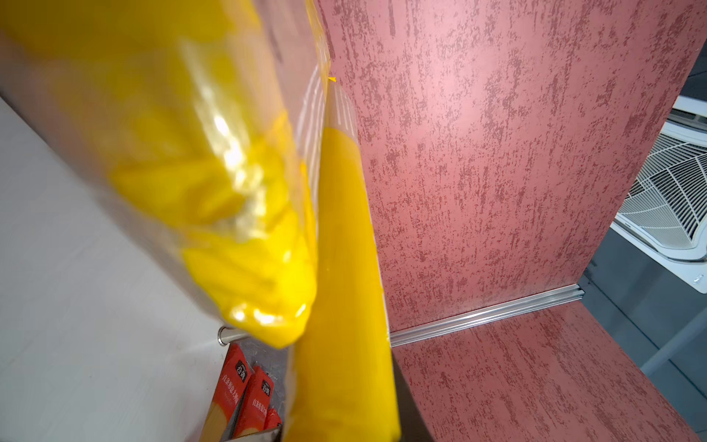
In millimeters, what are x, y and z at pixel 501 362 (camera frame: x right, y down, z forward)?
(453, 402, 745)

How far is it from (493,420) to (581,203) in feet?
1.848

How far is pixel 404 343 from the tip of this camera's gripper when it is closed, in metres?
0.857

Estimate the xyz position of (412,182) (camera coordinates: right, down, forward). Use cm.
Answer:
(12.1, -6.7, 48.8)

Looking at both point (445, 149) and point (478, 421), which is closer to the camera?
point (445, 149)

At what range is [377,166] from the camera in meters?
0.460

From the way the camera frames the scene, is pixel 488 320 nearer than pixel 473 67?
No

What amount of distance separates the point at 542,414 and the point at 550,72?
75.8 centimetres

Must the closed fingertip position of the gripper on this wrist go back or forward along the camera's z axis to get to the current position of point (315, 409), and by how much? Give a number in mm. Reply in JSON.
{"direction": "back", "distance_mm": 38}

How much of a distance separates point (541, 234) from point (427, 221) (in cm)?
31.3

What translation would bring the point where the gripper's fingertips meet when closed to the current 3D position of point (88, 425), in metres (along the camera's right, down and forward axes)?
(-0.249, 0.132, 0.142)

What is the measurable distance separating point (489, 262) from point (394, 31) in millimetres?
578

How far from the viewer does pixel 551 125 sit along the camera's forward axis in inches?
17.28

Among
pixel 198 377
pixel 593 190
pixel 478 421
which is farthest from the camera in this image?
pixel 478 421

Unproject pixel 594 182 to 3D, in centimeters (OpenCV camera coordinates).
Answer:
(52.2, -7.4, 53.1)

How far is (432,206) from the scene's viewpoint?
529 millimetres

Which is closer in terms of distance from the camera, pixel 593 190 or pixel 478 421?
pixel 593 190

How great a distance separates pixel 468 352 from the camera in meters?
0.788

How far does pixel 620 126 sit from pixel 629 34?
0.510ft

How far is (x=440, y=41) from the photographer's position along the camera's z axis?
1.150 feet

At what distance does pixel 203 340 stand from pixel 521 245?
723 millimetres

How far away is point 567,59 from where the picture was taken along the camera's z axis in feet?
1.235

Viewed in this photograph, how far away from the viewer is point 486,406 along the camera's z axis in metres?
0.686

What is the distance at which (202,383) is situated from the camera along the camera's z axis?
368 millimetres

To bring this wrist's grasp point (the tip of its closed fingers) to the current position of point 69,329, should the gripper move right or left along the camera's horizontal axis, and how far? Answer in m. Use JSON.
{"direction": "left", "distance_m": 0.273}

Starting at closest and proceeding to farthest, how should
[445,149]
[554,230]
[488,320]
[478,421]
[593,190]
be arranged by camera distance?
[445,149], [593,190], [554,230], [478,421], [488,320]

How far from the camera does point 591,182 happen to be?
529 mm
